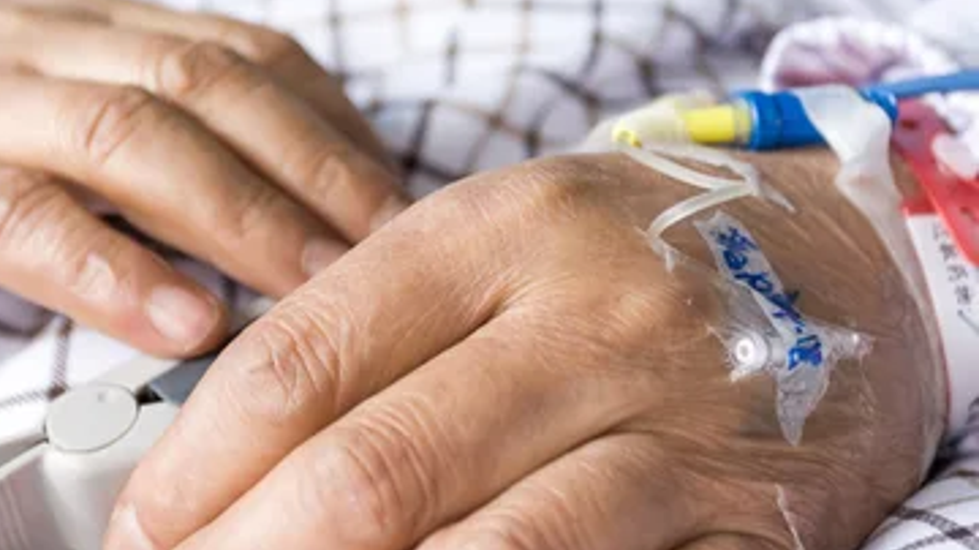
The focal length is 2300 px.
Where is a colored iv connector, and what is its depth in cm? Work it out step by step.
Pixel: (768, 121)
Edge pixels: (686, 129), (898, 107)
Apparent span = √((898 - 686)² + (129 - 107)²) = 213 px
True span ≈ 4.4 cm
Distance from the camera = focal length × true span / apparent span = 2300 × 4.4 / 213 = 47.5 cm
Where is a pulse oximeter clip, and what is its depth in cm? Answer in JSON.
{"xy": [69, 466], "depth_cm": 41.4}
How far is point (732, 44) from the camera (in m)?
0.574
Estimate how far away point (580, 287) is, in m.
0.409
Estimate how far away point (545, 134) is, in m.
0.532
